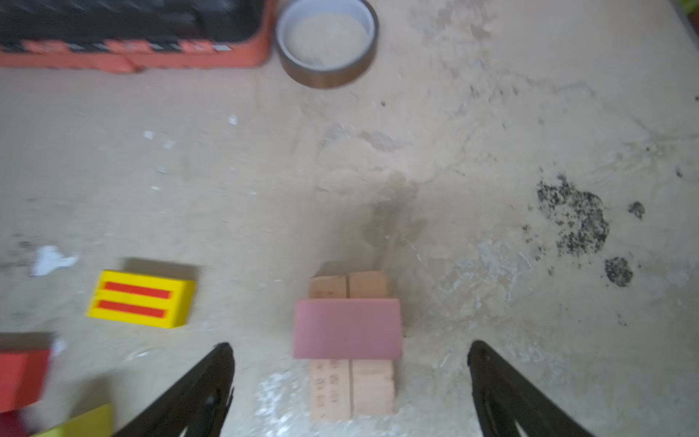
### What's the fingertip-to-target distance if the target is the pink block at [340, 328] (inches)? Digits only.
1.7

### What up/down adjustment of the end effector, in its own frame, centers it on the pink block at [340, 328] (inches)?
1.0 down

